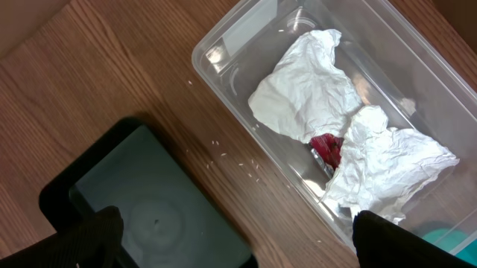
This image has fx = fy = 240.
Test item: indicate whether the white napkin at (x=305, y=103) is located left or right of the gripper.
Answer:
right
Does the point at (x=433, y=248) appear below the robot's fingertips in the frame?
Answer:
Yes.
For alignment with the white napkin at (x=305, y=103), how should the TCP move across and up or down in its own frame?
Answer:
3.3 inches right; 1.0 inches down.
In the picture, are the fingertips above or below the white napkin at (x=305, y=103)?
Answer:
Below.
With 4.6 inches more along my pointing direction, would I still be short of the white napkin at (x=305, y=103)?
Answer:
Yes.
